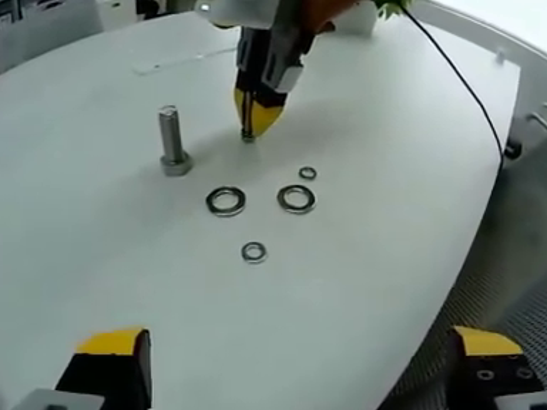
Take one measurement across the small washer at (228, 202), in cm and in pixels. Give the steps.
True span ≈ 3.5 cm
Edges: (205, 202), (245, 202)
Apparent span = 245 - 205 = 40 px
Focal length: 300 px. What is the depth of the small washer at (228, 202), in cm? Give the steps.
Depth = focal length · true span / apparent span = 300 · 3.5 / 40 = 26.2 cm
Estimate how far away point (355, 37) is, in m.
0.832
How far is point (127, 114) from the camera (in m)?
0.361
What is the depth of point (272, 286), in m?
0.206
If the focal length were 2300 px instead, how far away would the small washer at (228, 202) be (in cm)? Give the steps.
Depth = focal length · true span / apparent span = 2300 · 3.5 / 40 = 201.2 cm
